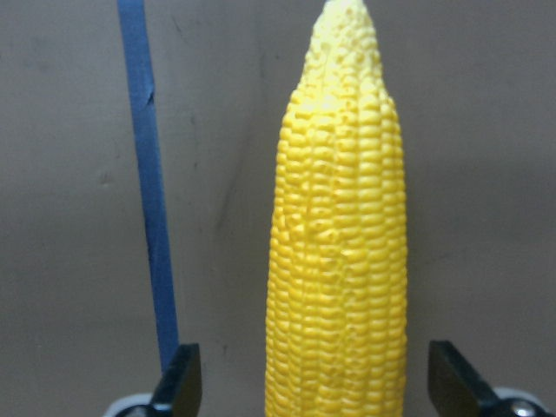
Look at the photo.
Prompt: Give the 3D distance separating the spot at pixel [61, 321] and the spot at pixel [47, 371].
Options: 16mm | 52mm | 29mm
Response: 29mm

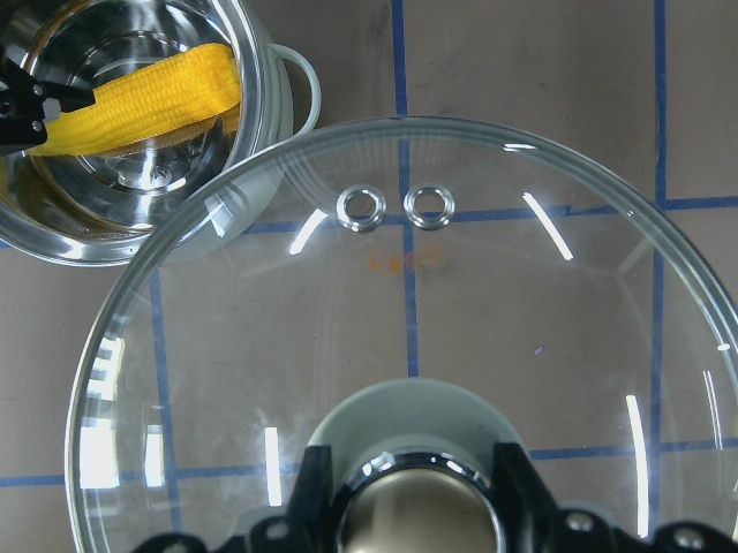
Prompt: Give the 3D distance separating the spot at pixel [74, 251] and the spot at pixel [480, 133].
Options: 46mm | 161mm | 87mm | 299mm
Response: 299mm

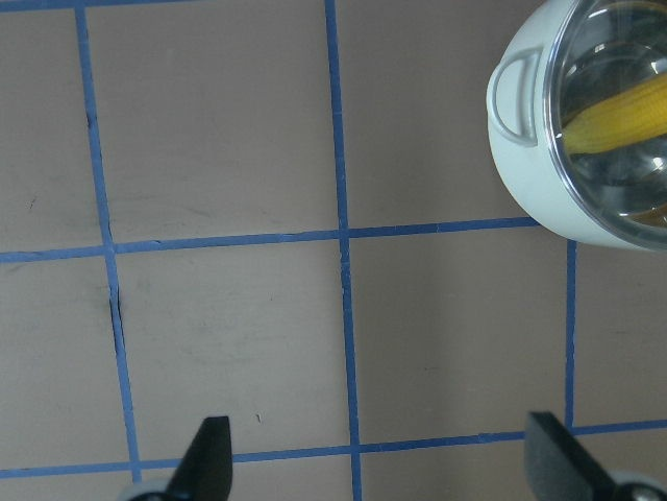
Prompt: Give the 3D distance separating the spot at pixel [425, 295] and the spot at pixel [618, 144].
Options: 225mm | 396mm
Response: 225mm

